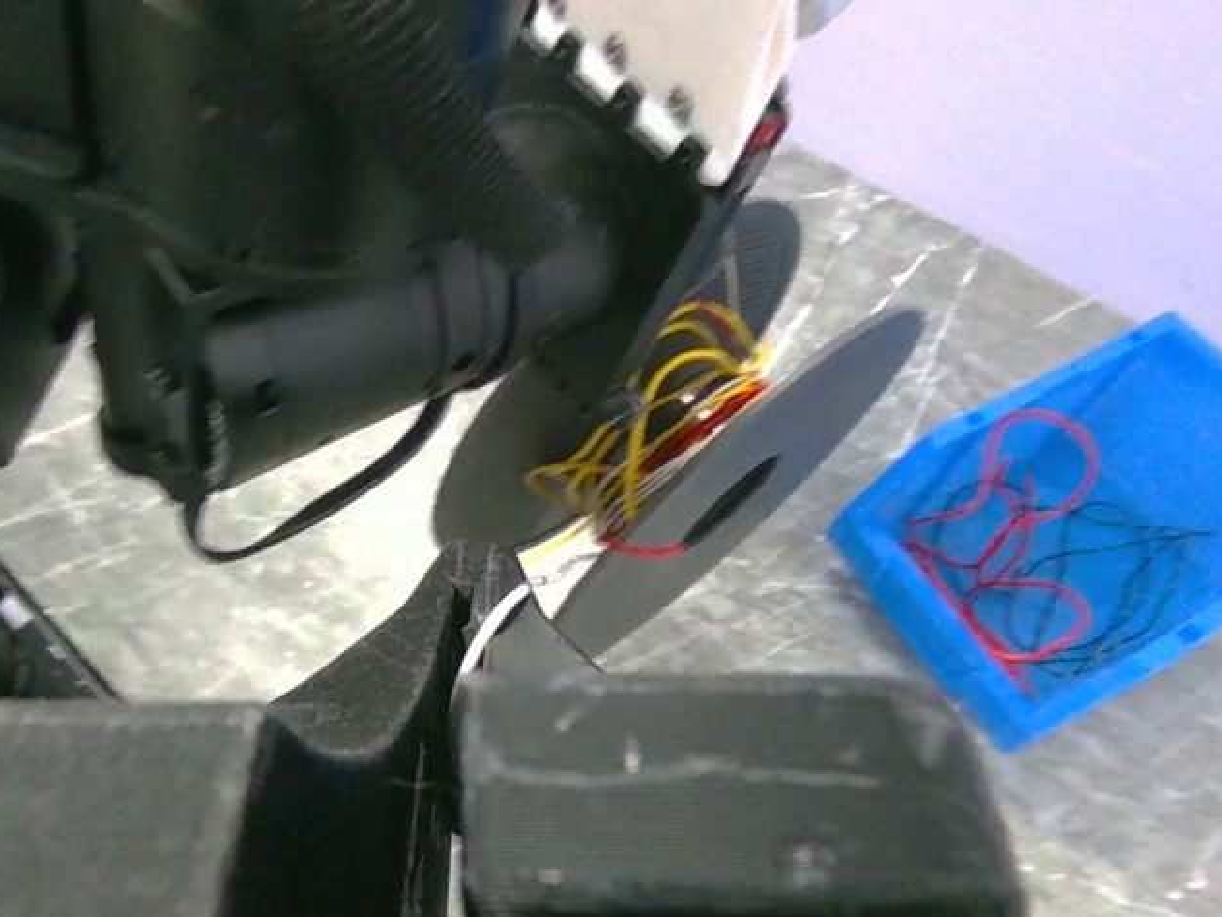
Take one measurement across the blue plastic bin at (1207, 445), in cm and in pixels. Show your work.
Actual span ≈ 15.3 cm
Edge pixels: (1013, 394), (1187, 650)
Span in the image = √((1187 − 1013)² + (650 − 394)²) = 310 px
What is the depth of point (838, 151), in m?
0.746
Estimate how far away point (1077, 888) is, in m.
0.435
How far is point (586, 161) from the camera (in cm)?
18.3
